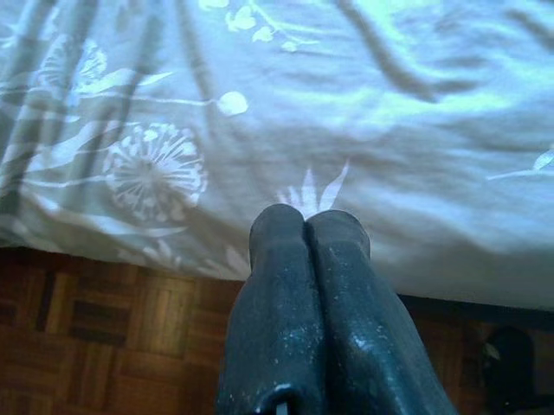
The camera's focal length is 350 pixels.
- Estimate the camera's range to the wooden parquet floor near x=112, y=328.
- About 0.733 m
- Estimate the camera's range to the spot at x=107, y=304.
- About 0.738 m
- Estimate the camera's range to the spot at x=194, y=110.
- About 0.248 m
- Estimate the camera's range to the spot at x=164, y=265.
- About 0.277 m
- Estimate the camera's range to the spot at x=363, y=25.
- About 0.239 m
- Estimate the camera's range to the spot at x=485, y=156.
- About 0.218 m
